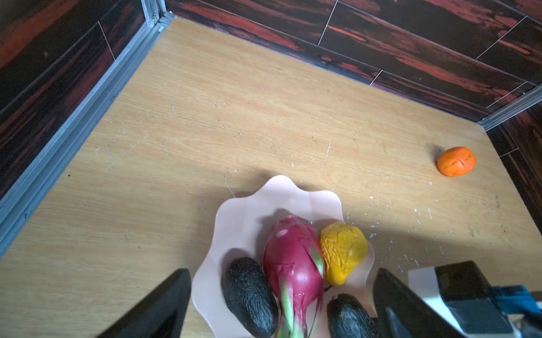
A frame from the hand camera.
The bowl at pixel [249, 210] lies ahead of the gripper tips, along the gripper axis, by 0.168 m.
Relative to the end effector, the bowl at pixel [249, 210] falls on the left.
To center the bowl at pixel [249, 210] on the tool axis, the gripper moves 0.037 m to the left and 0.096 m down.
